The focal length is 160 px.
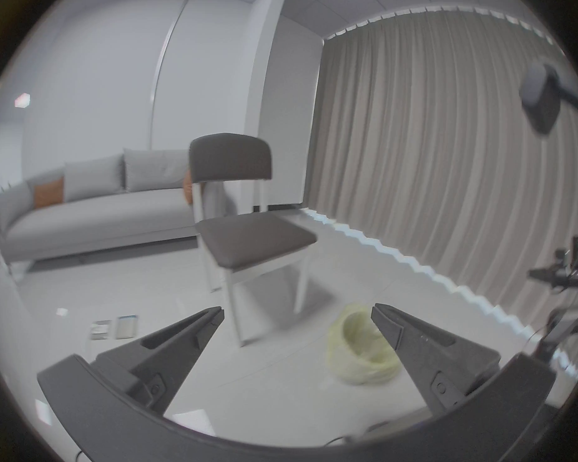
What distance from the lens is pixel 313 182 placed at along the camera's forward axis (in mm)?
2302

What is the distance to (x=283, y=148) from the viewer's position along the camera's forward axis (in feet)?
6.77

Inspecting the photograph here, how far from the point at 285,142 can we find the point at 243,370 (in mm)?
2342

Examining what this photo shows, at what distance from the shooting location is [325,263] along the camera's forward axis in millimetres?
1237

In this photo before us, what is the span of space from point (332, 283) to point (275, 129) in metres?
1.94

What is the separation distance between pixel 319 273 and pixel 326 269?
0.08 m

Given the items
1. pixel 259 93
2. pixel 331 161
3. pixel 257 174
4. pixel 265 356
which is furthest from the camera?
pixel 331 161

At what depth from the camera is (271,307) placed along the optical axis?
799 mm

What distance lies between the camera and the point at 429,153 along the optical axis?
1.02m

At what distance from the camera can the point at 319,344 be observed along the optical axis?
2.019 ft

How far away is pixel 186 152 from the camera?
4.273 ft

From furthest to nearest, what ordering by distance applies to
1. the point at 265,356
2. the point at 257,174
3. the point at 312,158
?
the point at 312,158
the point at 257,174
the point at 265,356

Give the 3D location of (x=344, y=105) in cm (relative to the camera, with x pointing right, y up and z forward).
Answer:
(68.1, 157.9, 164.6)

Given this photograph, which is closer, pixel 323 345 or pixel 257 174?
pixel 323 345

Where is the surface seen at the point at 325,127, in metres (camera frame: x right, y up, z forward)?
(0.489, 1.411, 1.950)

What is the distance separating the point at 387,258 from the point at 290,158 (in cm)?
177.3

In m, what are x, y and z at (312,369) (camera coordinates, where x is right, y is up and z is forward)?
(0.088, -0.540, 0.508)

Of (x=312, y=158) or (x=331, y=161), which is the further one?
(x=312, y=158)

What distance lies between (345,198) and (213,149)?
1645 millimetres

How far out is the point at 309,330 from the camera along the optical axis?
26.88 inches

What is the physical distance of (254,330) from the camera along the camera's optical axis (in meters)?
0.66

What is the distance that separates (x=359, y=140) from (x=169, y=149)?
207.9cm
